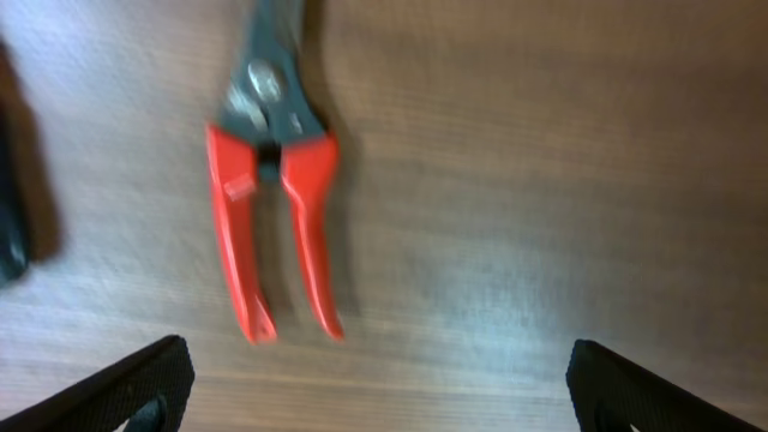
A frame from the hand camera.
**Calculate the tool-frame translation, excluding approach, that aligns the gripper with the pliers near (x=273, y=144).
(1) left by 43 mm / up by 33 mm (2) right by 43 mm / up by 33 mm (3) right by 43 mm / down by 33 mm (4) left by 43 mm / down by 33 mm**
1

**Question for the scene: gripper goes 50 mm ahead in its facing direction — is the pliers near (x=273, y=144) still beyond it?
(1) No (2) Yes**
2

